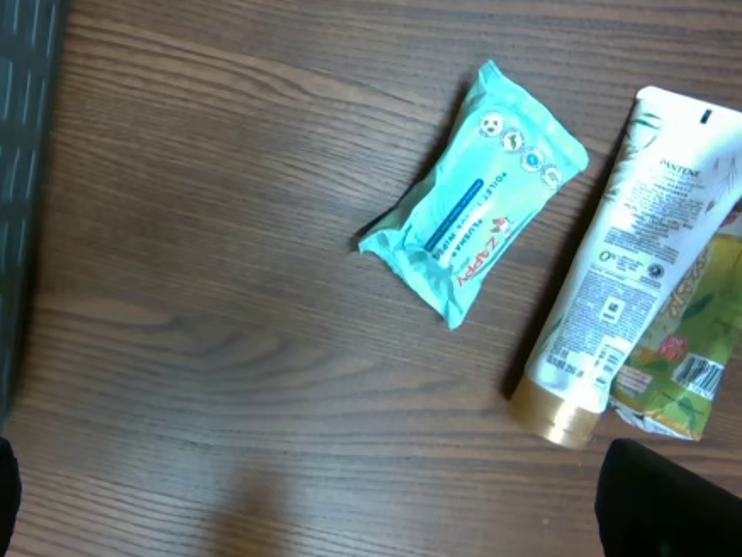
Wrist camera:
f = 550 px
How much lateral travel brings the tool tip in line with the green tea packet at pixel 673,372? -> 20.7cm right
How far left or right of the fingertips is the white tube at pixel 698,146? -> 22.5cm right
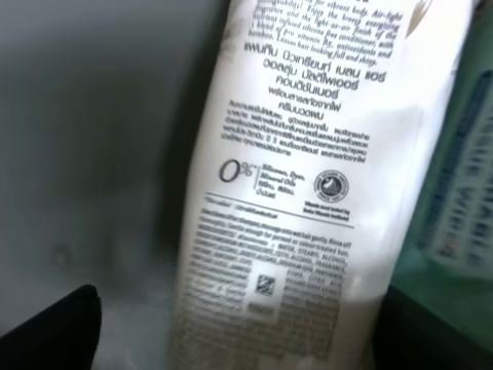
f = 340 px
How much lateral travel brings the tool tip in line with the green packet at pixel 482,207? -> 6.0cm right
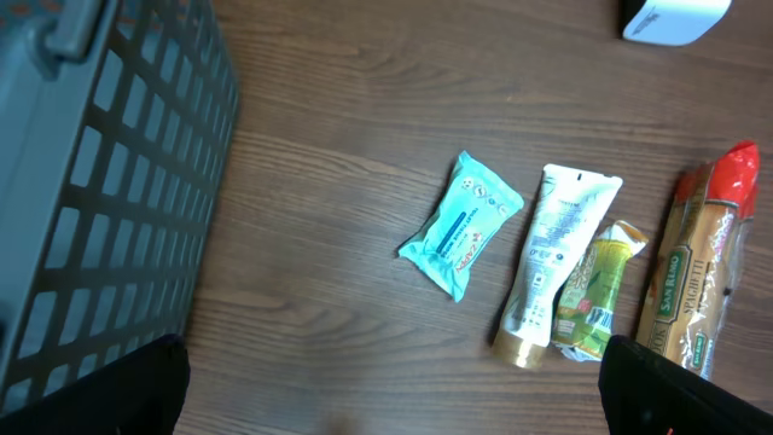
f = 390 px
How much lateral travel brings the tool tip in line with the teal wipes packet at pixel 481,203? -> 9.3cm right
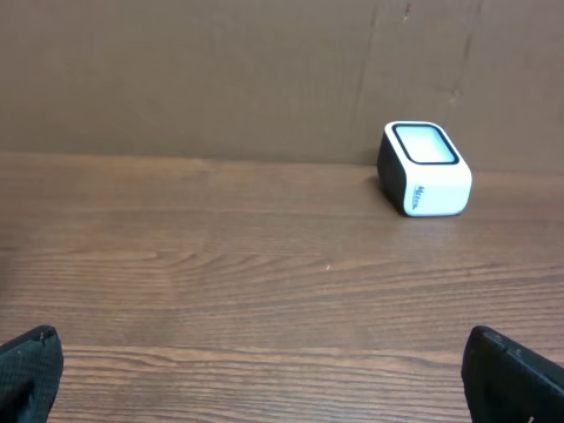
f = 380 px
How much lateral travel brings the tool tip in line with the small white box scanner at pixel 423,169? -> 20.7cm right
